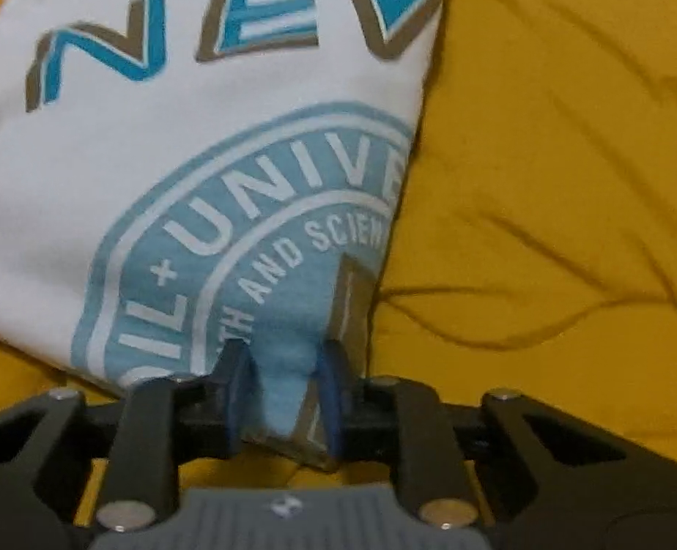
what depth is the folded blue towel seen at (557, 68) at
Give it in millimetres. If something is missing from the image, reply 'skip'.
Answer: skip
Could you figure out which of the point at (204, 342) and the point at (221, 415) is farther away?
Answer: I'd go with the point at (204, 342).
